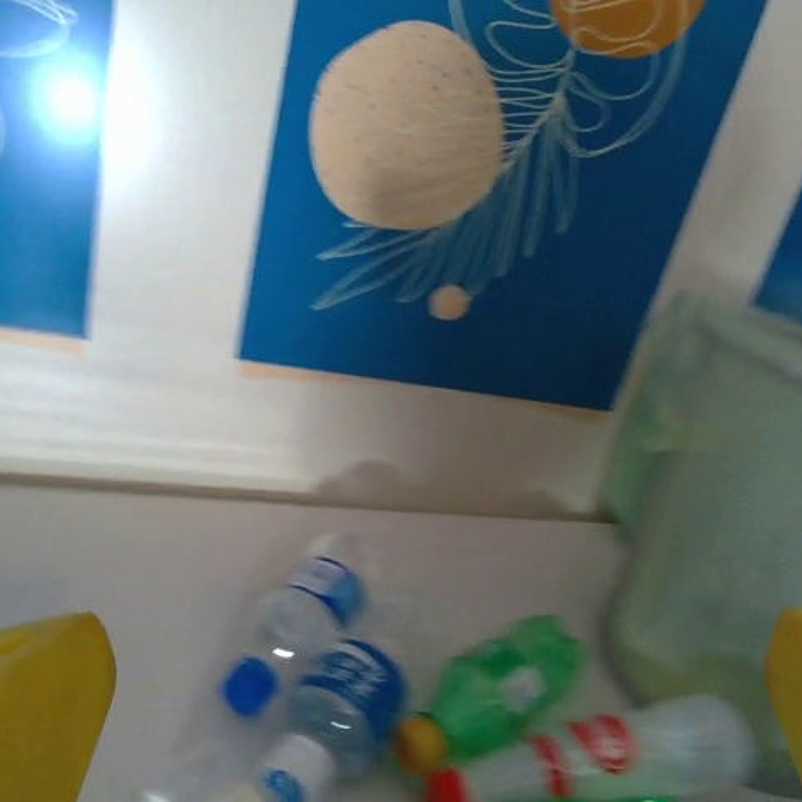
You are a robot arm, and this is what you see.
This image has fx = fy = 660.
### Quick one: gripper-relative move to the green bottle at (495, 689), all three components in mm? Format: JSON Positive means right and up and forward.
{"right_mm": 38, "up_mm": -256, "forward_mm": 211}

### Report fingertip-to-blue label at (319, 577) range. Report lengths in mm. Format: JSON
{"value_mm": 368}

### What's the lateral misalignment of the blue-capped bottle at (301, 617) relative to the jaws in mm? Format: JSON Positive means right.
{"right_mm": -83}

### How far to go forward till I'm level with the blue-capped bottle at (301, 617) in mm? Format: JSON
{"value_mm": 247}

